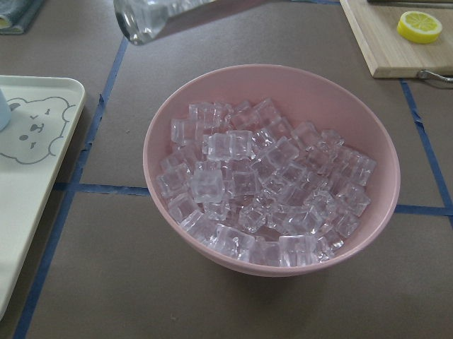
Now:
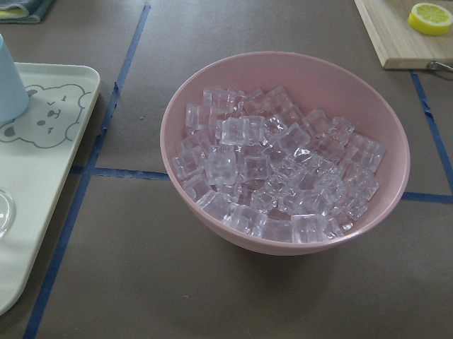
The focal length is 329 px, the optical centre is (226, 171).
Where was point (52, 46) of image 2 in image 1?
[36, 57]
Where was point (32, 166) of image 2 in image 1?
[14, 183]
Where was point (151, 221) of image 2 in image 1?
[137, 239]
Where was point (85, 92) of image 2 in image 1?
[69, 105]
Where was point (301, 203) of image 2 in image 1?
[290, 220]
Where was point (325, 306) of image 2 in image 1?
[317, 326]
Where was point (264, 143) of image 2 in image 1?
[252, 157]
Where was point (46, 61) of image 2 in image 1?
[29, 73]
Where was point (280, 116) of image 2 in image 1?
[268, 130]
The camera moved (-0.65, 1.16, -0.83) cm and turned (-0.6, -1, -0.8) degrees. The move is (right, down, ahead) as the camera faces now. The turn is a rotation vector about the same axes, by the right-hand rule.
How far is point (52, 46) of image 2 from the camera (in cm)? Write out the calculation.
Same point in image 1: (36, 57)
Lens distortion: small
Corrected for the turn = (36, 57) rotated by (0.6, 1, 0.8) degrees = (45, 52)
Shift in x = 45 - 52 = -7 px, too small to triangulate
Depth ≈ 47.1 cm
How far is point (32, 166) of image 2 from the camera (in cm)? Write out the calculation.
Same point in image 1: (14, 183)
Lens distortion: small
Corrected for the turn = (14, 183) rotated by (0.6, 1, 0.8) degrees = (22, 177)
Shift in y = 177 - 166 = 11 px
Pixels from centre = 177 - 171 = 6 px
Depth = (focal length · move down - pixels from centre · move ahead) / shift = (329 · 1.16 - 6 · (-0.83)) / 11 = (381.64 - (-4.98)) / 11 = 386.62 / 11 = 35.1 cm
